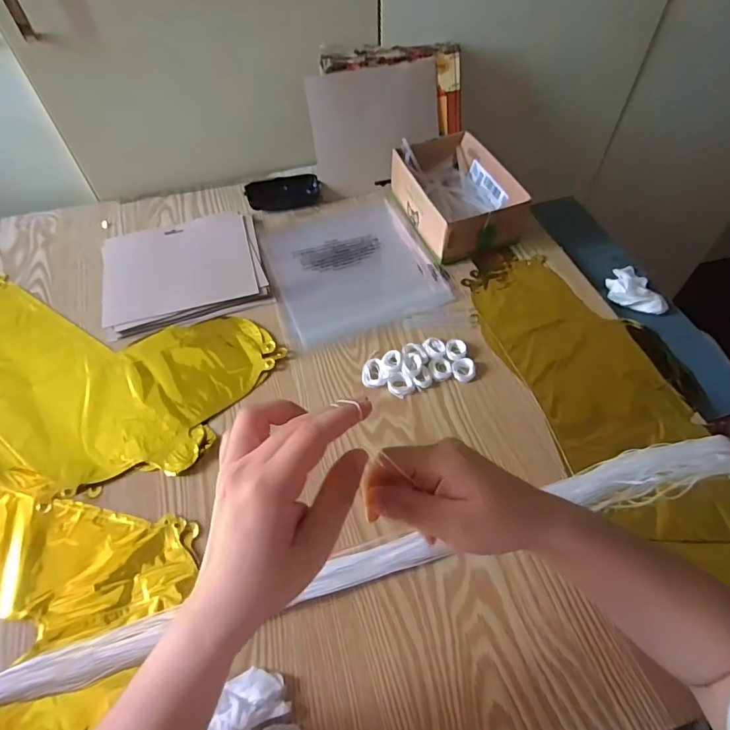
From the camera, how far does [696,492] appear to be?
1.465 feet

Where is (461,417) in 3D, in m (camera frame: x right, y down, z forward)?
(0.104, 0.057, 0.504)

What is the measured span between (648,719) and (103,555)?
18.45 inches

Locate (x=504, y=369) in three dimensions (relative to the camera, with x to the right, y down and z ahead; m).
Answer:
(0.161, 0.005, 0.540)

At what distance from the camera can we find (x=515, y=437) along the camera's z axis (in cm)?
48.7

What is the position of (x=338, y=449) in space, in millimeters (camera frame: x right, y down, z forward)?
(-27, 87, 481)

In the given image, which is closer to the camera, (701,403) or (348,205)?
(701,403)

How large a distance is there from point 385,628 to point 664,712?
218mm

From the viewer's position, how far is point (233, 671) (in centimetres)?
37.2

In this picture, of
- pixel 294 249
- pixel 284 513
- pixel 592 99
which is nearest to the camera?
pixel 284 513

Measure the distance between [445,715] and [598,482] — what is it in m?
0.242

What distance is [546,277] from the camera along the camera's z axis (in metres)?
0.624

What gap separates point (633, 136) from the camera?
4.614 ft

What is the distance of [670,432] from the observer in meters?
0.486

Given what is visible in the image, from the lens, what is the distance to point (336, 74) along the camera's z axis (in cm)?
64.9

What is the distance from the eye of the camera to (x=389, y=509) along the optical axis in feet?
0.854

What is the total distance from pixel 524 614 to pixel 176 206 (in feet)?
2.327

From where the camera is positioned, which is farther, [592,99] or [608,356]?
[592,99]

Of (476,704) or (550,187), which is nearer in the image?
(476,704)

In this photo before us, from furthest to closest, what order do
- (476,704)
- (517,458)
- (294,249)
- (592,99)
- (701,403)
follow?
(592,99) > (294,249) > (701,403) > (517,458) > (476,704)

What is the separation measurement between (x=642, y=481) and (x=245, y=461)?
37.6cm

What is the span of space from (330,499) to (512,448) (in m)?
0.294

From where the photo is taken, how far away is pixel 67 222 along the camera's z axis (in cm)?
69.6
